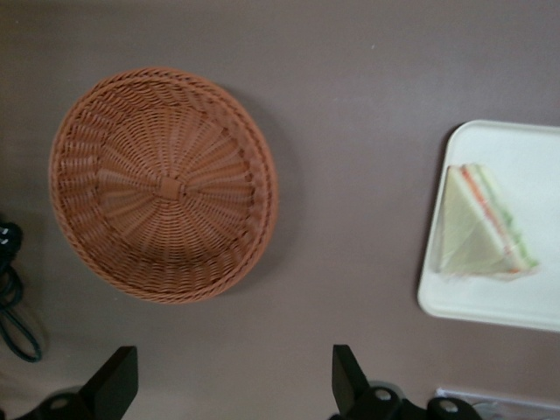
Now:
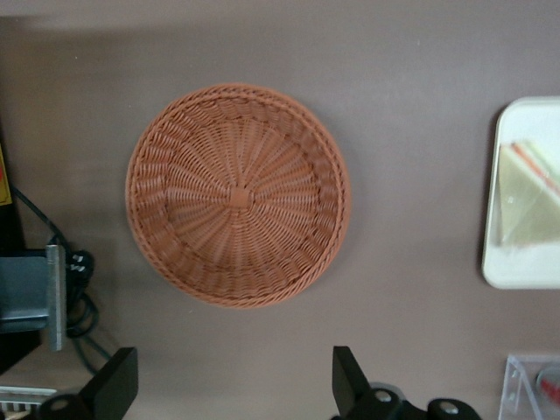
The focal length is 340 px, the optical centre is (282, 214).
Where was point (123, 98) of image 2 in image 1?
[63, 71]
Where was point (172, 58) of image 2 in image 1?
[116, 34]
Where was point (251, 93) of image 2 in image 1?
[184, 79]
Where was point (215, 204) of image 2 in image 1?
[145, 192]
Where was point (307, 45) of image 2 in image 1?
[256, 36]
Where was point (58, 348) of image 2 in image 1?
out of view
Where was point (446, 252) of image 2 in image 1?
[383, 271]
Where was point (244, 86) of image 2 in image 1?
[177, 71]
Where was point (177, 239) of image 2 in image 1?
[105, 223]
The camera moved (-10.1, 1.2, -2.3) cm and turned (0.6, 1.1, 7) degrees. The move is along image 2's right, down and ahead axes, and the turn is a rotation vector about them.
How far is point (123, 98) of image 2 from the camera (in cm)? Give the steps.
In image 1: (63, 71)
Lens distortion: small
Without the rotation = (63, 71) rotated by (-0.6, -1.1, -7) degrees = (39, 102)
Disparity in x = 39 − 123 = -84 px
Pixels from centre = 39 − 282 = -243 px
Depth = (focal length × move right − pixels from centre × move ahead) / disparity = (340 × (-10.1) − (-243) × (-2.3)) / (-84) = (-3434 − 558.9) / (-84) = -3992.9 / (-84) = 47.5 cm
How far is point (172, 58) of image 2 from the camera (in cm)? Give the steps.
In image 1: (116, 34)
Lens distortion: small
Without the rotation = (116, 34) rotated by (-0.6, -1.1, -7) degrees = (88, 59)
Disparity in x = 88 − 172 = -84 px
Pixels from centre = 88 − 282 = -194 px
Depth = (focal length × move right − pixels from centre × move ahead) / disparity = (340 × (-10.1) − (-194) × (-2.3)) / (-84) = (-3434 − 446.2) / (-84) = -3880.2 / (-84) = 46.2 cm
